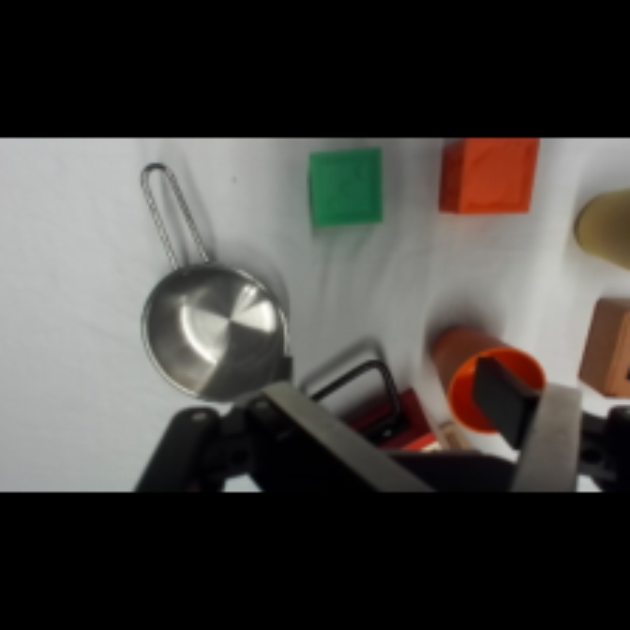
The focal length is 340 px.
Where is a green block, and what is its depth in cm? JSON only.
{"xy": [347, 187], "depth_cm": 26.2}
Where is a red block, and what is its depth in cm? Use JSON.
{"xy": [487, 175], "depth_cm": 25.5}
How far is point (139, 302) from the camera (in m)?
0.34
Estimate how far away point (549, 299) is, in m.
0.33
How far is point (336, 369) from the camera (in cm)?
35.8
